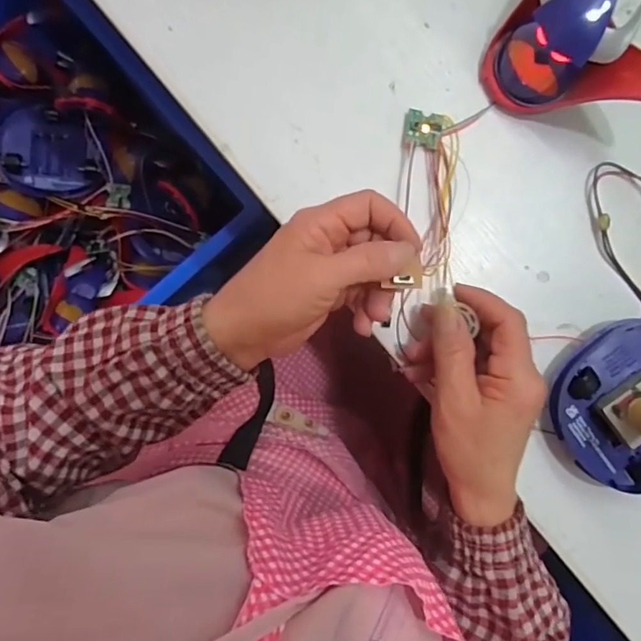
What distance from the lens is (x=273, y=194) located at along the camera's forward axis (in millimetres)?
348

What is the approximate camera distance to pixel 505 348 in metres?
0.289

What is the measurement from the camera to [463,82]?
0.341 meters

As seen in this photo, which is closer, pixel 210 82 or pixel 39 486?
pixel 39 486

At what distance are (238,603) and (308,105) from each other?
295mm

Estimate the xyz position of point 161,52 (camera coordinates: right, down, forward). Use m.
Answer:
(-0.105, -0.179, 0.342)

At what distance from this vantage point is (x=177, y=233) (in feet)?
1.854

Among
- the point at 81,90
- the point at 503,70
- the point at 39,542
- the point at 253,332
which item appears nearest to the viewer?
the point at 39,542

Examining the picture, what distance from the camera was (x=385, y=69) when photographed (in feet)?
1.125

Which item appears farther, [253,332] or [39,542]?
[253,332]

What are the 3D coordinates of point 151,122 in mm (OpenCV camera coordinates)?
(-182, -216, 561)

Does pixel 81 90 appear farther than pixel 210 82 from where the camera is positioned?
Yes

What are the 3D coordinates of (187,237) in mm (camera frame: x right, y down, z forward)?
(-144, -92, 568)

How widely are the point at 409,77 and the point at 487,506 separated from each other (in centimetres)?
28.1

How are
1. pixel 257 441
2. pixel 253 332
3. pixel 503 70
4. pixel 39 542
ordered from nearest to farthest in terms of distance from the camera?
pixel 39 542
pixel 253 332
pixel 503 70
pixel 257 441

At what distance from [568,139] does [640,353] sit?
15.3 cm

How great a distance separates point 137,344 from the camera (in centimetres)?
28.4

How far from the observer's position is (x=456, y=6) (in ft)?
1.118

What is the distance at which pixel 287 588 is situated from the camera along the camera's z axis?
22.8 centimetres

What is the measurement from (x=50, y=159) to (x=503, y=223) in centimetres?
47.9

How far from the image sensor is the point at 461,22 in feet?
1.119

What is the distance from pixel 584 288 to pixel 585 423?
0.092 m

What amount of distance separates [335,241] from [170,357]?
111 millimetres
